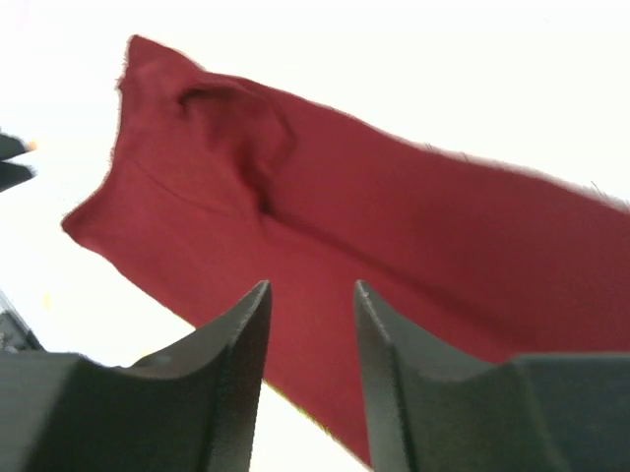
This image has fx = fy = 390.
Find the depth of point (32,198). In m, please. 0.533 metres
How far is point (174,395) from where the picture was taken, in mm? 49 millimetres
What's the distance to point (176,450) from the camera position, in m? 0.058 metres
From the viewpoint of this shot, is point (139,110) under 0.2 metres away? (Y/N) N
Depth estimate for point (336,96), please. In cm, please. 28.8 centimetres
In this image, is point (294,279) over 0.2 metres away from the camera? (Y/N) Y
